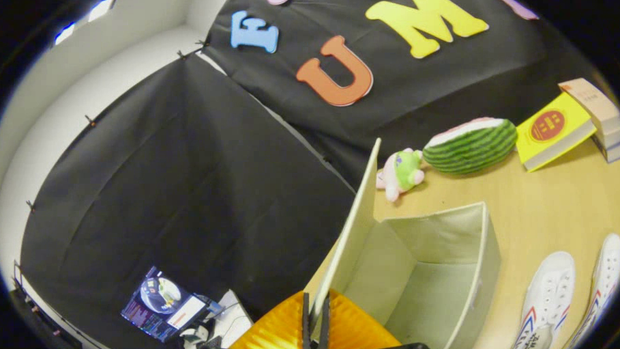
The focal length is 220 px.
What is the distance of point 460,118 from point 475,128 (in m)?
0.239

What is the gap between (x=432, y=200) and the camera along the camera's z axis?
56.6 cm

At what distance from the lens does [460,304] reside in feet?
0.796

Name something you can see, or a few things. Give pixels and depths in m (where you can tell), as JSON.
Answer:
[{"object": "pale fabric storage box", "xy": [472, 275]}, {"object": "watermelon-shaped cushion", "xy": [470, 145], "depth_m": 0.441}, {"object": "wooden table", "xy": [547, 207]}, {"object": "lit screen", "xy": [164, 306], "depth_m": 0.602}, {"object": "storage box lid", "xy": [355, 227]}, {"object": "yellow book", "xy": [554, 132]}]

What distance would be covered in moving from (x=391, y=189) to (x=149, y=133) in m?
1.092

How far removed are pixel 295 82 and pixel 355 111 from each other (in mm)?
304

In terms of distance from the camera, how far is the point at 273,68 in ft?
2.949

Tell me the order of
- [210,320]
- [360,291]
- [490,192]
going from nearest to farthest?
1. [360,291]
2. [490,192]
3. [210,320]

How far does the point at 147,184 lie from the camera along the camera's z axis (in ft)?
2.675

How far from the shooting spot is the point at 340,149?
1.041m

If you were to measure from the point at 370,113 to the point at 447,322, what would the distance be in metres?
0.814

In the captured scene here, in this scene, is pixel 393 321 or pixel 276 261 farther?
pixel 276 261

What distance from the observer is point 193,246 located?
0.877m

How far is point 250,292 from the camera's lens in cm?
93.5

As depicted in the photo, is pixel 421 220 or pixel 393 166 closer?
pixel 421 220

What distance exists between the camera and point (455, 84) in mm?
548

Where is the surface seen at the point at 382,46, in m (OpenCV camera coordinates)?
(0.243, -0.525, 0.603)

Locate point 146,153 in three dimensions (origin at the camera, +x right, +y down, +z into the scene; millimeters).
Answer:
(-769, -147, 821)
